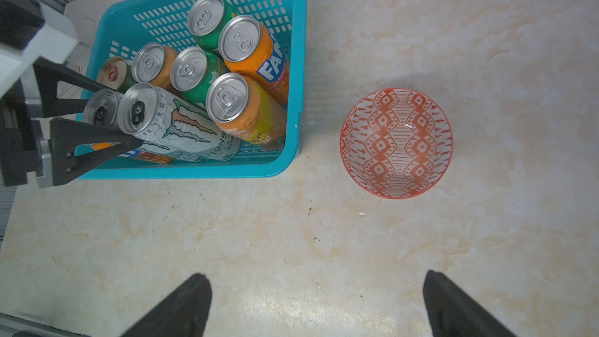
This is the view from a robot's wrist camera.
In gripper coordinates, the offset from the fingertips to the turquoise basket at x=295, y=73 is 2.6 centimeters to the left, 4.7 centimeters up and 17.9 centimeters forward.
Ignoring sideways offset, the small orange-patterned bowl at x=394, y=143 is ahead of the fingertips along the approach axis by 19.4 centimeters.
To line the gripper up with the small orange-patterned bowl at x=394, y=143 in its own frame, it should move 9.4 centimeters to the right and 3.5 centimeters down.
